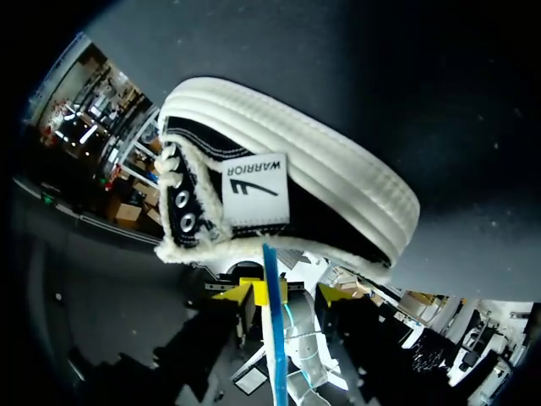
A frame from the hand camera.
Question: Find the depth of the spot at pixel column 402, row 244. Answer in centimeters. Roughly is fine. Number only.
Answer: 8

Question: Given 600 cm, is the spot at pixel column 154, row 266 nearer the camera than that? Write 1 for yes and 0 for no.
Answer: 1

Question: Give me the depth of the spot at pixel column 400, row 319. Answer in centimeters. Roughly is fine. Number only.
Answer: 209

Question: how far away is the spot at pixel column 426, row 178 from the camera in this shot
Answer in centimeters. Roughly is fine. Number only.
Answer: 6

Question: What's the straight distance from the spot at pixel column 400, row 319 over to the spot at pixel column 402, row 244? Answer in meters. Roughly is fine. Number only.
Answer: 3.25

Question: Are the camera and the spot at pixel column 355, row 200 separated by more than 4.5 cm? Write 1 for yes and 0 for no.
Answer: 1

